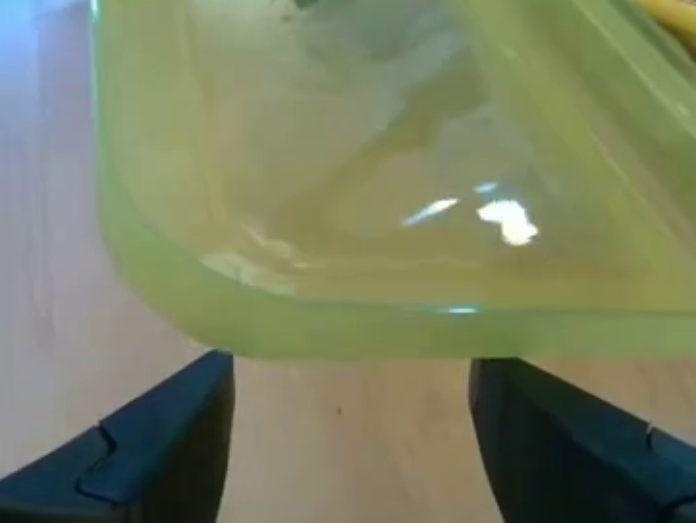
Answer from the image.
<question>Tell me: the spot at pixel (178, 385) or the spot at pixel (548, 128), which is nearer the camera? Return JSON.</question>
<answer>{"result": "spot at pixel (178, 385)"}</answer>
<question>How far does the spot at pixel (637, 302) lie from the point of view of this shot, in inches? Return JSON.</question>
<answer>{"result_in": 6.7}</answer>
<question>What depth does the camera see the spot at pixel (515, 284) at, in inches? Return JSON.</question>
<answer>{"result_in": 7.1}</answer>
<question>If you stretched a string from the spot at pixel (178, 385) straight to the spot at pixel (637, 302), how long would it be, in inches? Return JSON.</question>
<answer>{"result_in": 5.2}</answer>
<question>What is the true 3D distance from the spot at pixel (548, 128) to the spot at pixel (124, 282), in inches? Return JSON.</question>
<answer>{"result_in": 5.9}</answer>
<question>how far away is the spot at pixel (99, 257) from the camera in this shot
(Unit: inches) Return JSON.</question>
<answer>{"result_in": 8.6}</answer>
